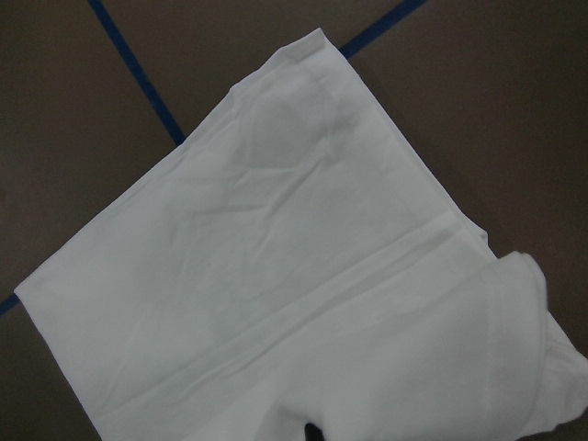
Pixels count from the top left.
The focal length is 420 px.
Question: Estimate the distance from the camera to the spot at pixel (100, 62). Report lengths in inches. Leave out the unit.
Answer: 14.0

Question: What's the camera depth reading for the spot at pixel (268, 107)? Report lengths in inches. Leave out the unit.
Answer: 12.3

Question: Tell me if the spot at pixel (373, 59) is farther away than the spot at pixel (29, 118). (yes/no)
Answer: No

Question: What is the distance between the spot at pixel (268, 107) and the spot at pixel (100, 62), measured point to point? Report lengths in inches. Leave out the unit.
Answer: 6.2

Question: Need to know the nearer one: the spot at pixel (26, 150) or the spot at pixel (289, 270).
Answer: spot at pixel (289, 270)

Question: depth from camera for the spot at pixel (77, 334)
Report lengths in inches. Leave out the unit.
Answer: 14.0

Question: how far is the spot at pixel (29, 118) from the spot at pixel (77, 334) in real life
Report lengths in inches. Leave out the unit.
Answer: 7.6

